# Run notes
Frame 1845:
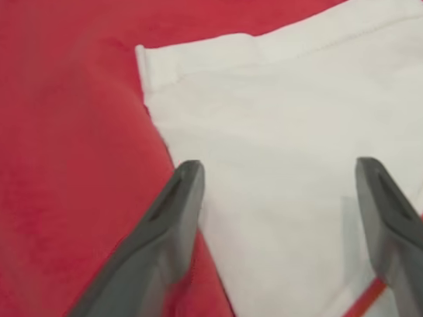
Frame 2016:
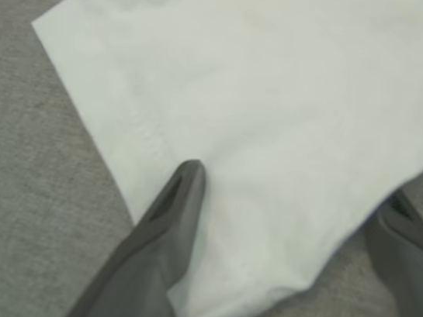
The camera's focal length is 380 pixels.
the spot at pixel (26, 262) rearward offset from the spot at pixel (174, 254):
2.8 cm.
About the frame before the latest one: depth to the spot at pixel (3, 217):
13.4 cm.
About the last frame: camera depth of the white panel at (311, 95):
10.1 cm.
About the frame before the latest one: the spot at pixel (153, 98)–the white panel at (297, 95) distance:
5.7 cm.
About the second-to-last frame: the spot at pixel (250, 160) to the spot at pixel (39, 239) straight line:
7.1 cm.
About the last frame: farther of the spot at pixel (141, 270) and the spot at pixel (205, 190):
The spot at pixel (205, 190).
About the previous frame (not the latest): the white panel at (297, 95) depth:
15.0 cm.
